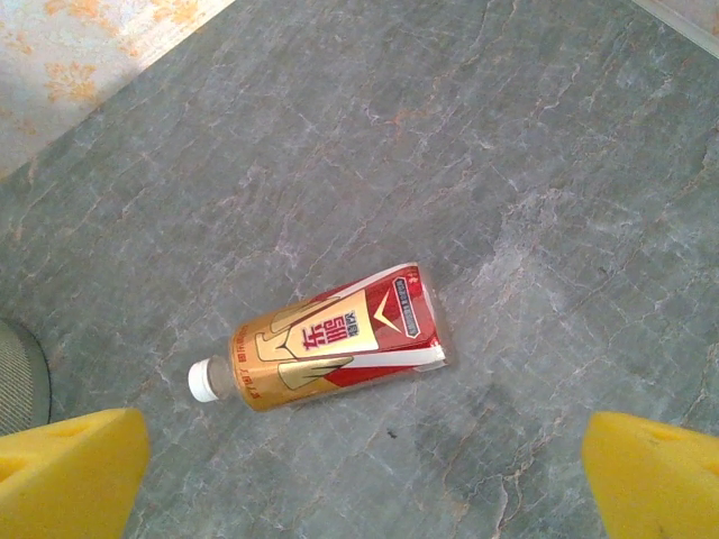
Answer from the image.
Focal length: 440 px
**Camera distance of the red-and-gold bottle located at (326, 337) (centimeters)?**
Depth: 27.3 cm.

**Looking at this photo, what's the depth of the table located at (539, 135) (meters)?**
The camera is 0.345 m from the table located at (539, 135).

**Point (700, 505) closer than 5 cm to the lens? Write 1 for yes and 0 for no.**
0

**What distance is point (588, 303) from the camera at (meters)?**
Estimated at 0.299 m.

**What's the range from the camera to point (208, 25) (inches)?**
I'd estimate 19.2 in.

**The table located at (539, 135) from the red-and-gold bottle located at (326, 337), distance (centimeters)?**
I get 23.1 cm.

